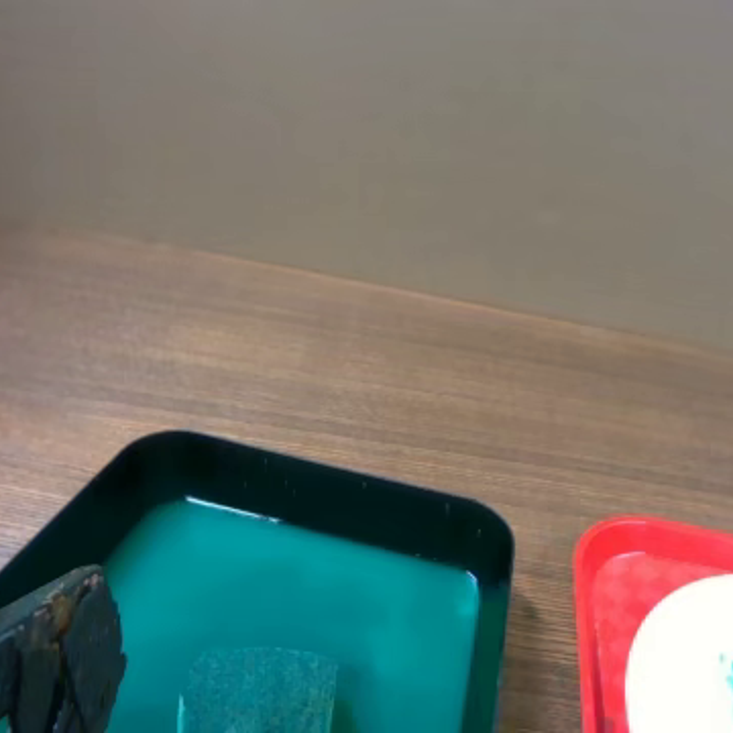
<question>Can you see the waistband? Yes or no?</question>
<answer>no</answer>
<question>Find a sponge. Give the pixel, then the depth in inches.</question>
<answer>(265, 689), 8.9 in</answer>
